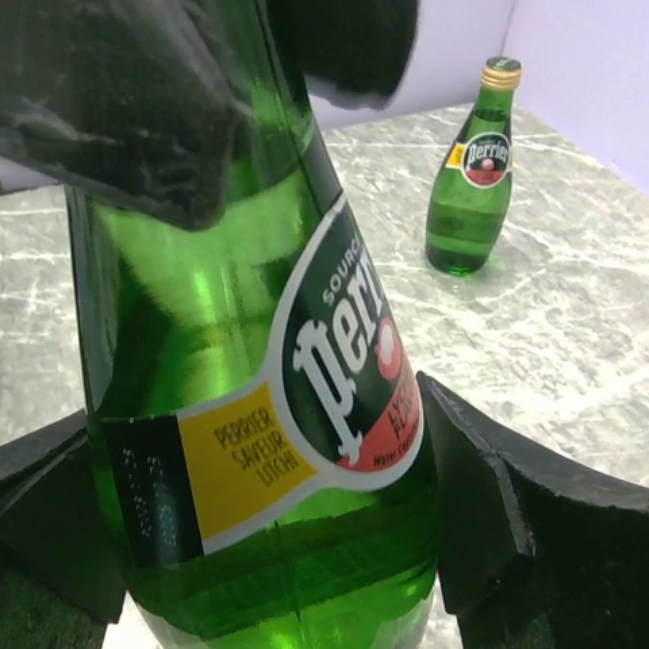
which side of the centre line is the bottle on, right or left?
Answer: Right.
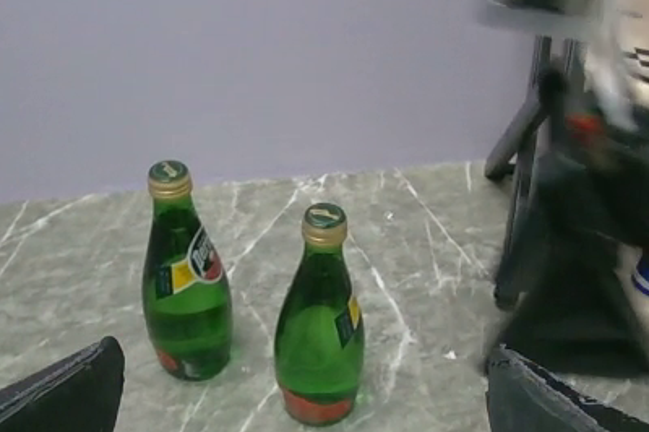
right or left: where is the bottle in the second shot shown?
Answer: Left.
